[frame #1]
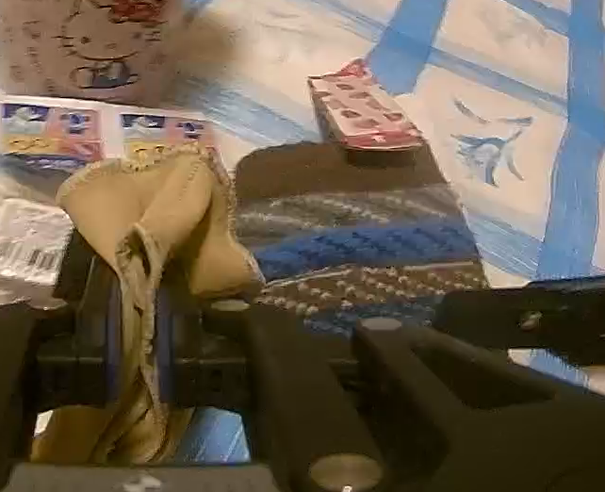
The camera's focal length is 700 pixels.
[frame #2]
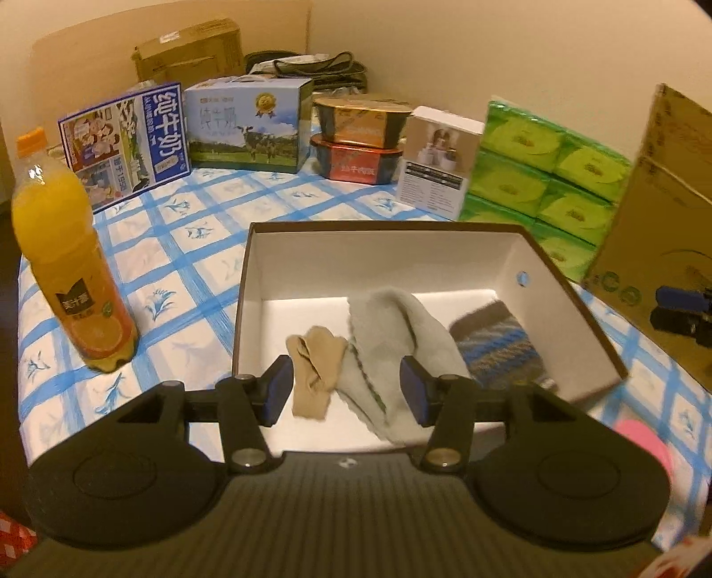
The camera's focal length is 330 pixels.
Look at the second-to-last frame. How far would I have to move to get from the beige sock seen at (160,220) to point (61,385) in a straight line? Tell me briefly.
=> 1.9 inches or so.
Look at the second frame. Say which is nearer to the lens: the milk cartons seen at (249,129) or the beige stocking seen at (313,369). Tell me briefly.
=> It's the beige stocking.
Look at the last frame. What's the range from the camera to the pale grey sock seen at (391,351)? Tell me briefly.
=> I'd estimate 13.2 inches.
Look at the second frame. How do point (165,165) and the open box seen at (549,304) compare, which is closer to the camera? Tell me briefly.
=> The closer one is the open box seen at (549,304).
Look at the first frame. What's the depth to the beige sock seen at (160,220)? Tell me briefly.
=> About 5.4 inches.
